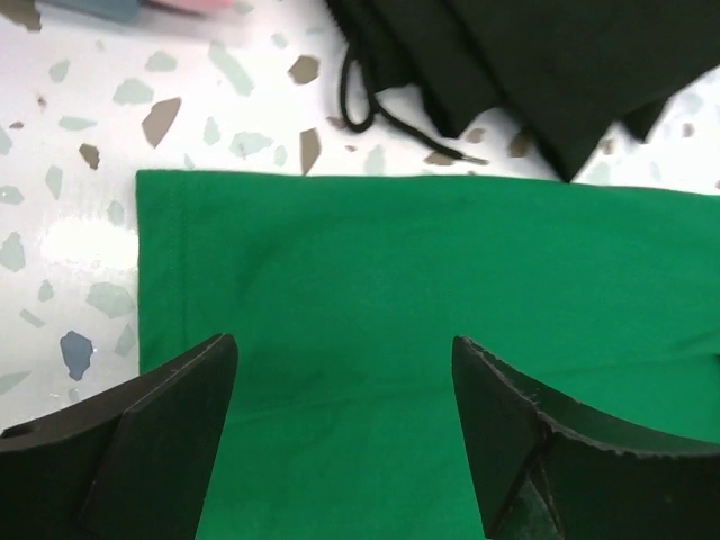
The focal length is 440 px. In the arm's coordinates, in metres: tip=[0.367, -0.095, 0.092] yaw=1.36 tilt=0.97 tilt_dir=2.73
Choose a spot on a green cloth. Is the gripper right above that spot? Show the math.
Green cloth: at (343, 281)
Going straight down, the gripper lands at: (304, 336)
Error right in the picture: about 0.020 m
Error up in the picture: about 0.029 m
Picture right, in the arm's axes = (cos(yaw), sin(yaw)) = (cos(1.36), sin(1.36)) = (0.209, 0.978)
Picture up, in the arm's axes = (-sin(yaw), cos(yaw)) = (-0.978, 0.209)
Move = error right * picture right + error up * picture up = 0.020 * (0.209, 0.978) + 0.029 * (-0.978, 0.209) = (-0.024, 0.026) m
Goal = tip + move = (0.367, -0.095) + (-0.024, 0.026) = (0.343, -0.069) m
Length of the move = sqrt((-0.024)^2 + 0.026^2) = 0.035 m
Lined up (within 0.02 m)? 0.035 >= 0.02, so no
